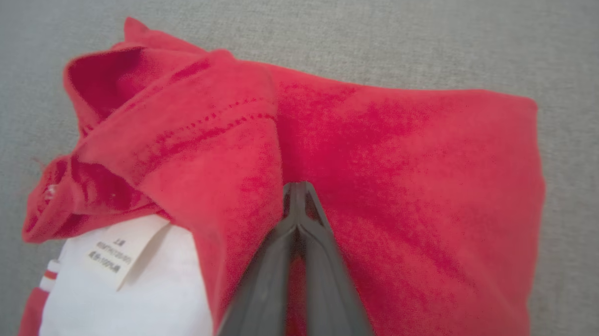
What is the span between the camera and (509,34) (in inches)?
5.27

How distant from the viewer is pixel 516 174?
107 mm

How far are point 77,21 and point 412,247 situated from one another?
29.5cm

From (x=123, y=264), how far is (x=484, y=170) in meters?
0.167

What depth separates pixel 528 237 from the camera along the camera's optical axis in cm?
9.8

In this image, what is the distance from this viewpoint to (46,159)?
0.509ft

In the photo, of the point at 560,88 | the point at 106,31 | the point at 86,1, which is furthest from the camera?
the point at 86,1

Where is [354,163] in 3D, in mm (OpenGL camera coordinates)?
(27, 2, -120)

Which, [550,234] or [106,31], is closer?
[550,234]

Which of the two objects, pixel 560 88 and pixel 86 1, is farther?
pixel 86 1

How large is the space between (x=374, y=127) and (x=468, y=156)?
4.6cm

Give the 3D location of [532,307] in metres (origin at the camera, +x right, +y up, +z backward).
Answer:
(0.096, -0.057, -0.089)

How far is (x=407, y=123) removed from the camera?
12.0 centimetres

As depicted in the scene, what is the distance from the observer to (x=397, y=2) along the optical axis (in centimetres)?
15.5

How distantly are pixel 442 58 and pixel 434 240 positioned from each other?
99mm

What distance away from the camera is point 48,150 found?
157mm

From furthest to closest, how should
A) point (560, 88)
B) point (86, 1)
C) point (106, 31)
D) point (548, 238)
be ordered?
point (86, 1) → point (106, 31) → point (560, 88) → point (548, 238)

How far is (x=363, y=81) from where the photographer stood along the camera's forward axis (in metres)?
0.134

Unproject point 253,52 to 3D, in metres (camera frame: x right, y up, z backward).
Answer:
(-0.028, 0.071, -0.154)

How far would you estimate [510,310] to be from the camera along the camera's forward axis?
8.9 centimetres

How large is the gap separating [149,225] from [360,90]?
0.120m

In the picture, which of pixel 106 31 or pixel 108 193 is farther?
pixel 106 31

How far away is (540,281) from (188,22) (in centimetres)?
24.6
